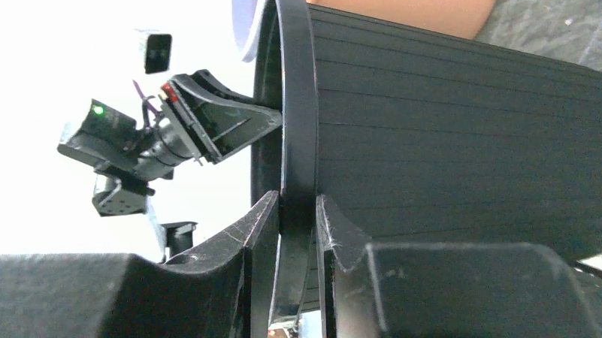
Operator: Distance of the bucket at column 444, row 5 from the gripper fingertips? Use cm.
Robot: 31.7
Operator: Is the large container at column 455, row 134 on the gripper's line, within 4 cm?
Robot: No.
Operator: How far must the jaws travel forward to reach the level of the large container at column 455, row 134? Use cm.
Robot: 5.4
